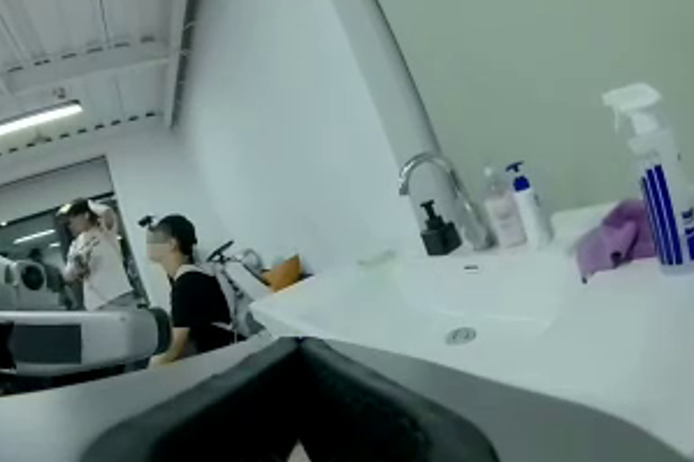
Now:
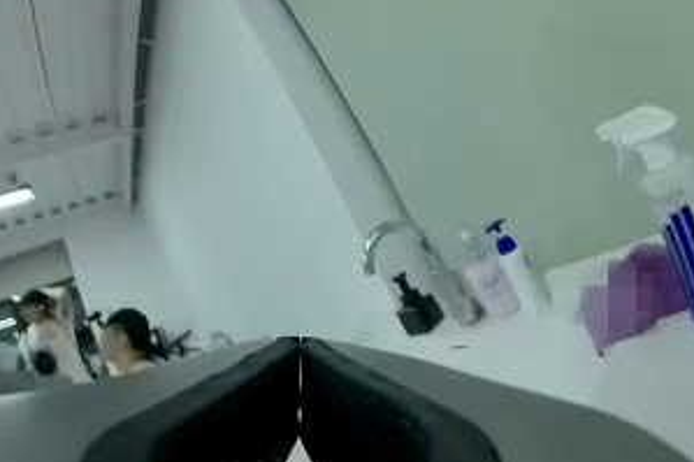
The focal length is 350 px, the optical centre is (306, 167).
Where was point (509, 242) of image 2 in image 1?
[524, 182]
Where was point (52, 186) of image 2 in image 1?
[98, 103]
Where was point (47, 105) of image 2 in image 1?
[99, 23]
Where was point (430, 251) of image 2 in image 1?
[457, 182]
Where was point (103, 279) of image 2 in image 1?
[143, 194]
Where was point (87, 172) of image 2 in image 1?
[132, 91]
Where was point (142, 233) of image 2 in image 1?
[181, 152]
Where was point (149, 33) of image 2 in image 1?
out of view
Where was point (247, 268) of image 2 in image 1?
[284, 187]
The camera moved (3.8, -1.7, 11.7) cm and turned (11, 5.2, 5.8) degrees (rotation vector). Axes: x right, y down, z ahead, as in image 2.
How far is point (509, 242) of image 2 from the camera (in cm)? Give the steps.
In image 1: (524, 182)
Lens distortion: too large to triangulate
Depth by eye ≈ 52.1 cm
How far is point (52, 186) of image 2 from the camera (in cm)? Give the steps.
In image 1: (98, 103)
Lens distortion: too large to triangulate
Depth by eye ≈ 343.9 cm
